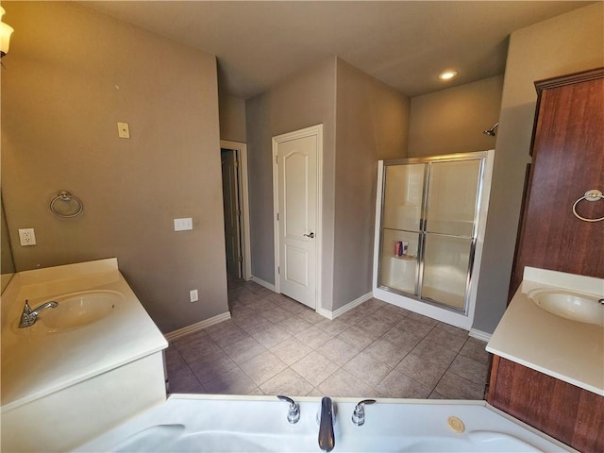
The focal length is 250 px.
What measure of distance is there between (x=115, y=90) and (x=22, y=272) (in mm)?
1421

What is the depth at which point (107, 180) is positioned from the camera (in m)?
1.89

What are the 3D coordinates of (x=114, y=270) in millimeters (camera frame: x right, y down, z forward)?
(-1478, 346, 1938)

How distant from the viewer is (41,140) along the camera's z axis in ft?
5.34

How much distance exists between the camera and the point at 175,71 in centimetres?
212

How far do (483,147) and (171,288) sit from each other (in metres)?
3.78

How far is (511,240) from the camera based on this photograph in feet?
7.09

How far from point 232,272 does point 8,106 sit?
124 inches

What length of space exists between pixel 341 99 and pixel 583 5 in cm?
173

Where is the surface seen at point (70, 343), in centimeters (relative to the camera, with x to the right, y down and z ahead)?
(-98, 49, 104)

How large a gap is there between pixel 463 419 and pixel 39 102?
2.88 metres

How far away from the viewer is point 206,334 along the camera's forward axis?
245cm

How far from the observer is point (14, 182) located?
1.56 metres

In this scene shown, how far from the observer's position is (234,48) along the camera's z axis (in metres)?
2.21

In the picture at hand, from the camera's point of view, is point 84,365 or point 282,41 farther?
point 282,41

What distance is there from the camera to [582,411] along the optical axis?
32.4 inches

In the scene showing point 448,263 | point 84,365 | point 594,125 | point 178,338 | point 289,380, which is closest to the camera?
point 84,365

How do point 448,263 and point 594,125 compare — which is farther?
point 448,263

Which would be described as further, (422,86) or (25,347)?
(422,86)

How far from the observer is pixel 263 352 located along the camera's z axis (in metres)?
2.20

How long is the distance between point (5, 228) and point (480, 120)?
4.36 m

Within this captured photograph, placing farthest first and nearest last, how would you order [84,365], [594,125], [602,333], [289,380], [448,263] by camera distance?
[448,263] > [289,380] > [594,125] > [602,333] > [84,365]

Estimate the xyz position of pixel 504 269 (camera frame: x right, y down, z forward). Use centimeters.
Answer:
(184, 39, 223)
